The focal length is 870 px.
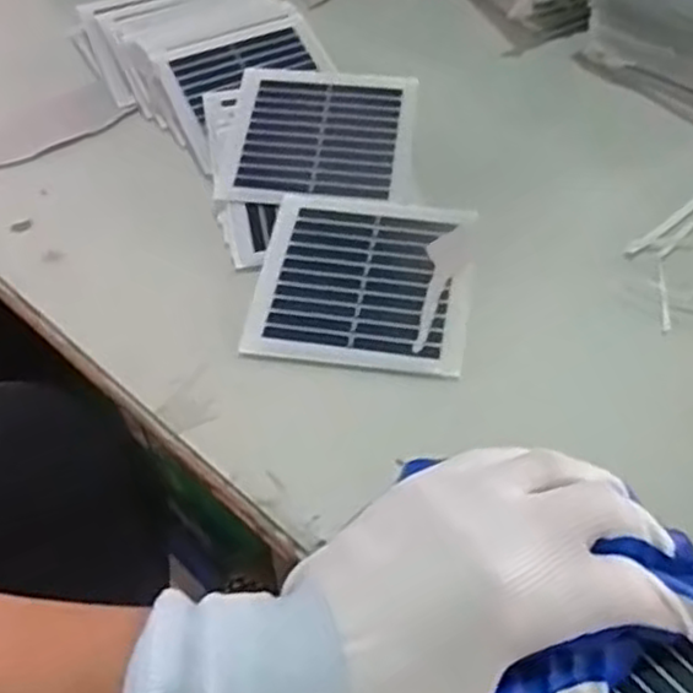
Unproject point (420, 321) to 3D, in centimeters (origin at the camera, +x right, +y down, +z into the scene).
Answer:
(3.2, -1.1, 37.8)

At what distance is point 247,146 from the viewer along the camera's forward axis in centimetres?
44.7

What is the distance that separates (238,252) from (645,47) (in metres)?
0.261

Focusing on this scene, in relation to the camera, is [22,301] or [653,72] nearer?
[22,301]

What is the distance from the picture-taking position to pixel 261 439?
0.347 m

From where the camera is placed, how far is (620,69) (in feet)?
1.646

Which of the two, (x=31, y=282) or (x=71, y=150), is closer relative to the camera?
(x=31, y=282)

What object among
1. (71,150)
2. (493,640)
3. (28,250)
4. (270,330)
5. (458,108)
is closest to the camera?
(493,640)

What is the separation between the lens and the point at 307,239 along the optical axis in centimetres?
41.3

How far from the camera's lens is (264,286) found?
0.398 metres

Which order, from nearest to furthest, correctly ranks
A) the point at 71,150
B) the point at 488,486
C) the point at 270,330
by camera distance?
the point at 488,486
the point at 270,330
the point at 71,150

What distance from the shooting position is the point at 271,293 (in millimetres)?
393

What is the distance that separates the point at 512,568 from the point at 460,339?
0.149m

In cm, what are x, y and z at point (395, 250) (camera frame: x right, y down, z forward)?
(2.3, -4.4, 40.4)

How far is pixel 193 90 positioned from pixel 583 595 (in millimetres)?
363

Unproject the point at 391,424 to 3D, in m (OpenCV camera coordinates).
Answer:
(0.018, 0.032, 0.350)

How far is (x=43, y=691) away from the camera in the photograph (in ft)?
0.800

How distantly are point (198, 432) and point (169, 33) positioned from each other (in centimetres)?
27.9

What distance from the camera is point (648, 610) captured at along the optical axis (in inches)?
10.01

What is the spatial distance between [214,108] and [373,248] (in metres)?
0.141

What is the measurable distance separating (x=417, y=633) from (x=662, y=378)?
18.1 centimetres

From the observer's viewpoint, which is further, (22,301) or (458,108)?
(458,108)

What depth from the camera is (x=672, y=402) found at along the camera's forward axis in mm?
355
